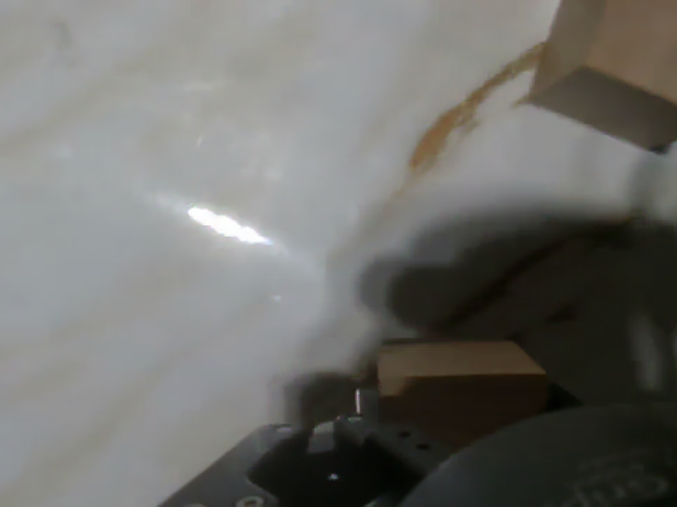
What's the length of the vector from the spot at column 298, row 304 to the spot at column 563, row 65? Answer in cm. Just the number.
Answer: 14
Estimate how far from the lens the spot at column 364, row 104 is. Answer in cm. Just the number.
Answer: 26
How much distance separates the camera from the spot at column 298, row 304? Answer in cm. Just the number.
Answer: 27
How much more depth does the spot at column 98, row 334 have than the spot at column 563, row 65? Answer in cm. Just the number.
Answer: 4
